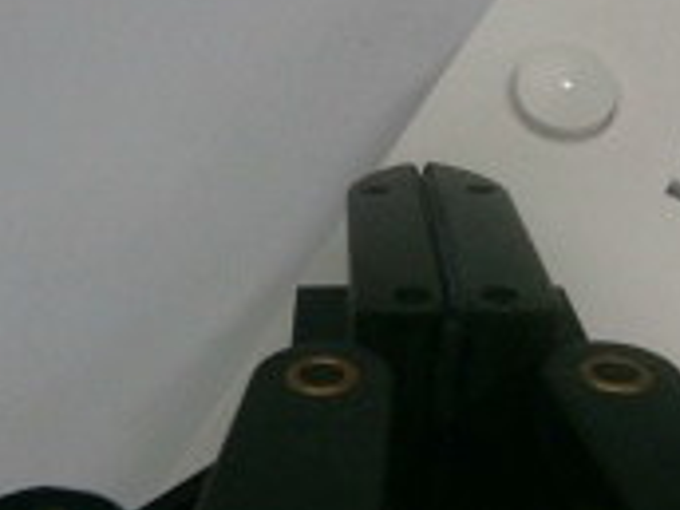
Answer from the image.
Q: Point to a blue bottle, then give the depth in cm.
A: I don't see the blue bottle anywhere in the frame.
Q: Which sits in front relative to the camera, point (496, 282) or point (187, 49)? Tell me briefly.
A: Point (496, 282) is closer to the camera.
Q: Work out how far point (45, 365) is from the camera's viewpoint. Tell me briefly.
A: 14.5 centimetres.
Q: Tell me the distance from the viewpoint to the round button. Tell me briefly.
A: The depth is 12.3 centimetres.
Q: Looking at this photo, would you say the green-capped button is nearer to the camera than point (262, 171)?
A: The camera can't see the green-capped button from here.
